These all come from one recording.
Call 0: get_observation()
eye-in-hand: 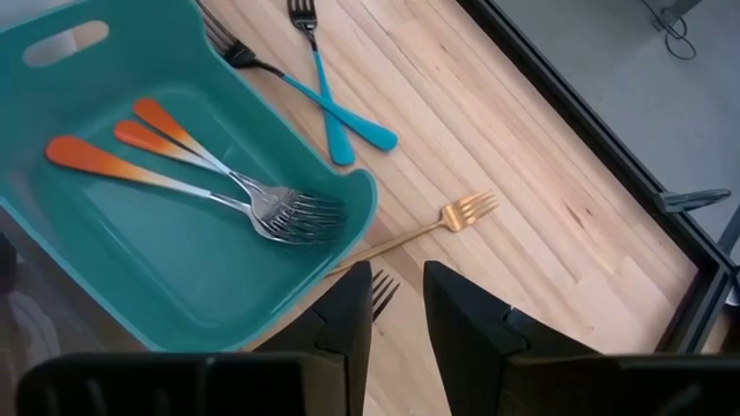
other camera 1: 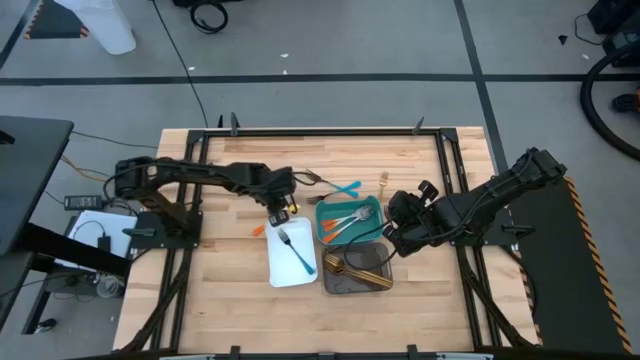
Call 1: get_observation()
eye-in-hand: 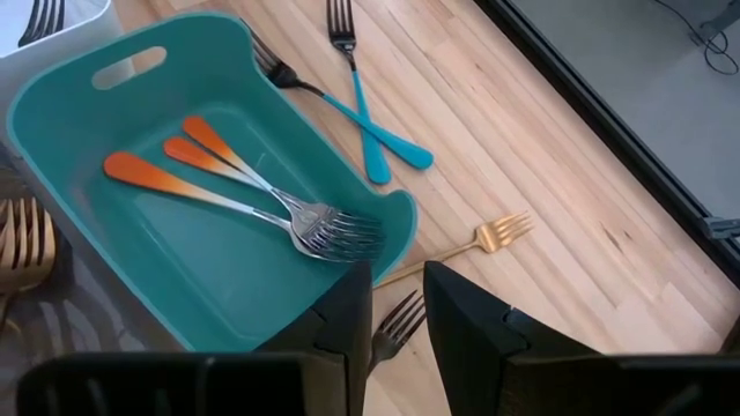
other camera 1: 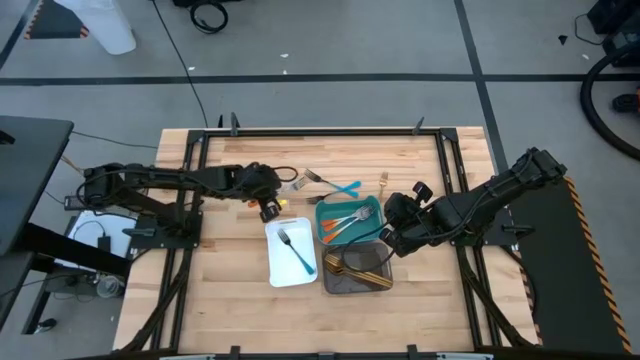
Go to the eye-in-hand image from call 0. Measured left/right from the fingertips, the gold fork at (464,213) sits 7 cm to the right.
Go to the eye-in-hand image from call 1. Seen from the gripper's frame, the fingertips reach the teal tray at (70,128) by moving 19 cm to the left, 2 cm up and 13 cm forward.
